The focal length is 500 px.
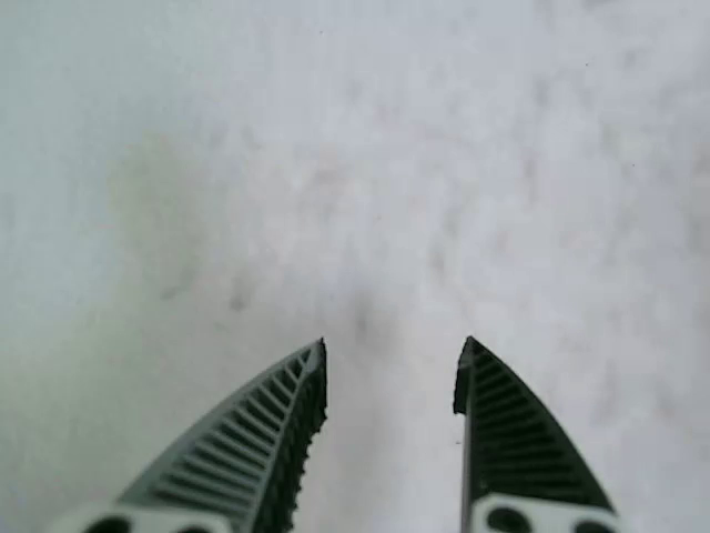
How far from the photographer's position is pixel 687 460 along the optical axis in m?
0.13

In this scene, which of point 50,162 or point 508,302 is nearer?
point 508,302

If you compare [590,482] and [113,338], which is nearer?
[590,482]

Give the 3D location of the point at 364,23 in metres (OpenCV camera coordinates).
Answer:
(0.006, -0.072, 0.155)

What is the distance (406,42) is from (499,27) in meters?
0.03

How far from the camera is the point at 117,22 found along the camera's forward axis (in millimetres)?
172

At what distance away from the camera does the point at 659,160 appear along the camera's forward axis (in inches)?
5.35

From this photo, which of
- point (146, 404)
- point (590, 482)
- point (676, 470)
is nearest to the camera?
point (590, 482)

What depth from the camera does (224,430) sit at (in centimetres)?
9.6

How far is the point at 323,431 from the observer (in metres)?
0.14

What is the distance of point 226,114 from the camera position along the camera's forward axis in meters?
0.16

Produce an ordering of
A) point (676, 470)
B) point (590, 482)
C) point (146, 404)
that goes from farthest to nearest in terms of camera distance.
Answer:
point (146, 404) > point (676, 470) > point (590, 482)

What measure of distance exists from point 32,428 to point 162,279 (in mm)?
65

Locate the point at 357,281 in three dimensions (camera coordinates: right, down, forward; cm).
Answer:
(0.4, 0.6, 14.8)

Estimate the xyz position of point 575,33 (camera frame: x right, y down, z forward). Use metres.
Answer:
(0.065, -0.064, 0.143)

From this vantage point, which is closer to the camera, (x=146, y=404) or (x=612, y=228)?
(x=612, y=228)

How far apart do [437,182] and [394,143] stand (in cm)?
1.8

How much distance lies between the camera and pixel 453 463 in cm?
13.8

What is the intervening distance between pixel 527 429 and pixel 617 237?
0.07 m

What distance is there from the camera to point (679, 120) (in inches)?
5.36

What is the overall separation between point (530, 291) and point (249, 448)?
87 mm

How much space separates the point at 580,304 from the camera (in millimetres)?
136

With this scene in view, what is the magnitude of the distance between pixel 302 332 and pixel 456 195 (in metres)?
0.06
